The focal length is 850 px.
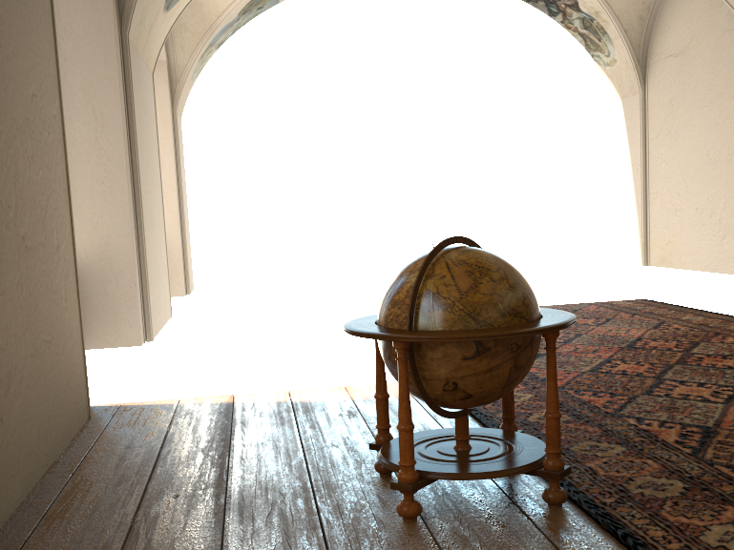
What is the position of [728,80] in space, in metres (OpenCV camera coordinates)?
(7.19, -3.86, 17.28)

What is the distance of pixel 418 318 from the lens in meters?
4.36

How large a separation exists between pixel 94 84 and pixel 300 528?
8426 mm

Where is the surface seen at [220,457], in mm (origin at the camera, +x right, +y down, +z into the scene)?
(-1003, 1244, 5694)

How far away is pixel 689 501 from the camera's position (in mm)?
4351

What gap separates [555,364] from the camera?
4.39 m

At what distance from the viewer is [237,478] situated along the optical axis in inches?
204

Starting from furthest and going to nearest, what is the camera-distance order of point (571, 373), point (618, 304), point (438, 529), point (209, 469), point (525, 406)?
1. point (618, 304)
2. point (571, 373)
3. point (525, 406)
4. point (209, 469)
5. point (438, 529)

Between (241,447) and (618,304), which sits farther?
(618,304)

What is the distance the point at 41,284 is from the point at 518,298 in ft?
11.0

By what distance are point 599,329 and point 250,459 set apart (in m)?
6.25

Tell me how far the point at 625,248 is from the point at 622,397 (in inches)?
629

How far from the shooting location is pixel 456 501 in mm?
4586

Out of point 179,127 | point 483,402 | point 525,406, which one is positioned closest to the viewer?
point 483,402

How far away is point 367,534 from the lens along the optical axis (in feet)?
13.7

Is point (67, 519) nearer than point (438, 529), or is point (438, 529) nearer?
point (438, 529)

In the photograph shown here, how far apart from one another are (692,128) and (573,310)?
8122mm

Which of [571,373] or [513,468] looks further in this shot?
[571,373]

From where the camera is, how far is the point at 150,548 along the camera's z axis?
4.10 m

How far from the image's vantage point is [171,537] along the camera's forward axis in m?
4.24

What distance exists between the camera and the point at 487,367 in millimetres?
4333

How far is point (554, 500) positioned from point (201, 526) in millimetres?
1852

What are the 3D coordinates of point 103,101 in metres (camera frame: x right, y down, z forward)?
(-3.45, -2.27, 11.11)
